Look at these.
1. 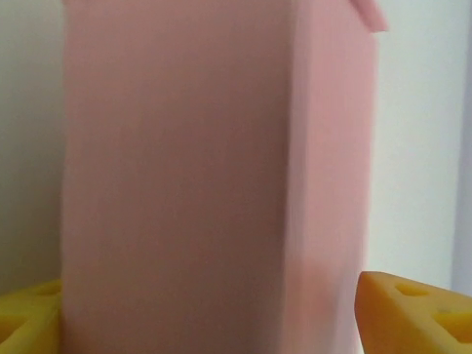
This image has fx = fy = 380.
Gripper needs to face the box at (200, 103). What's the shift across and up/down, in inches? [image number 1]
Left by 0.2 inches; up by 2.1 inches
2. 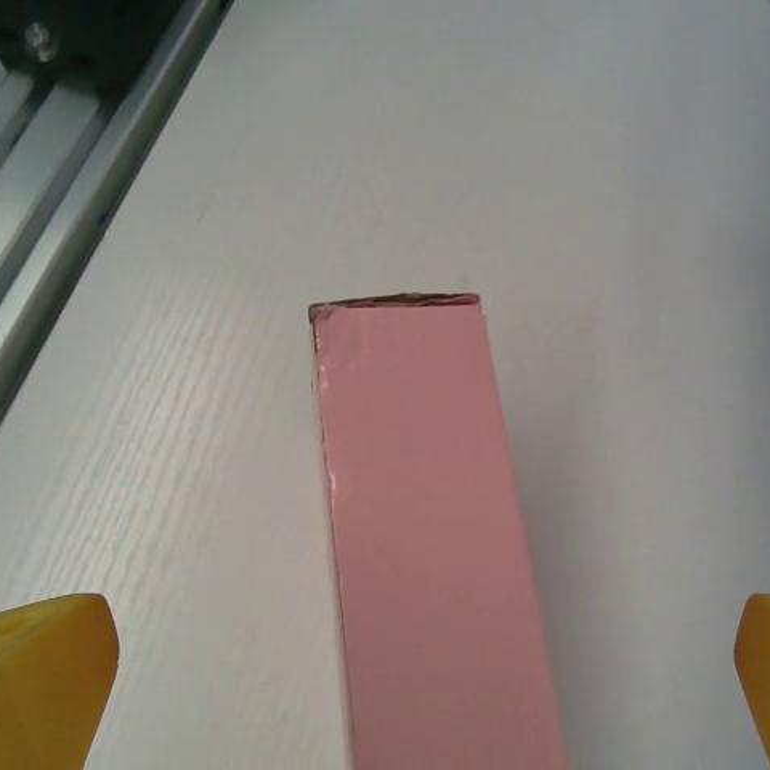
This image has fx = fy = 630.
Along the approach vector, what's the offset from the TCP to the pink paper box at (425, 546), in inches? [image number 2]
About 1.3 inches
